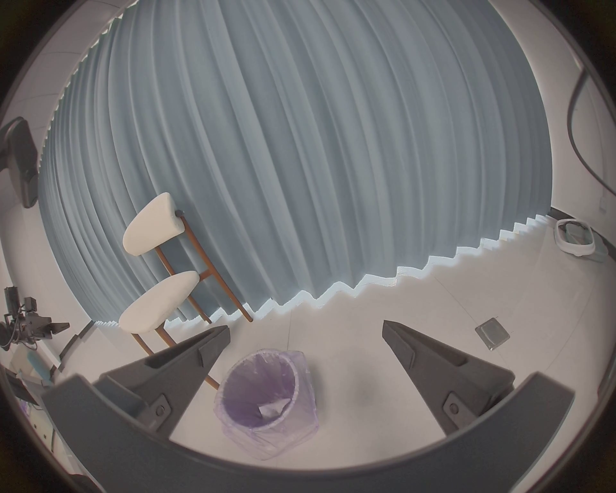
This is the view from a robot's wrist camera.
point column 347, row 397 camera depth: 42.3 centimetres
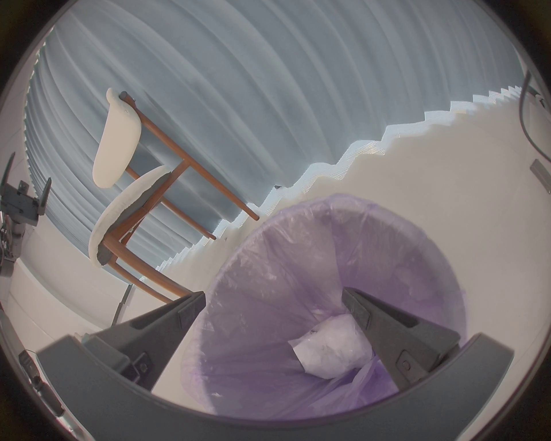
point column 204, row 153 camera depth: 52.2 centimetres
